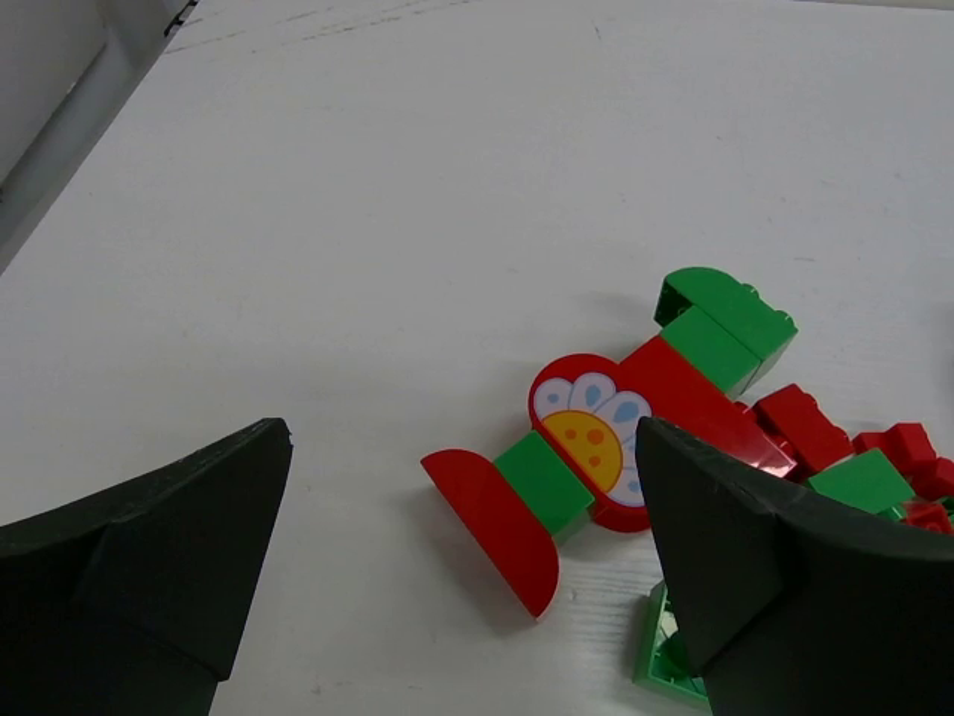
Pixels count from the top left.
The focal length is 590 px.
fingertips to the green lego at (731, 366) along approach axis:
45 mm
side shift to align with the green brick at (534, 470):
23 mm right
the green brick at (534, 470) approach depth from fingertips:
13 mm
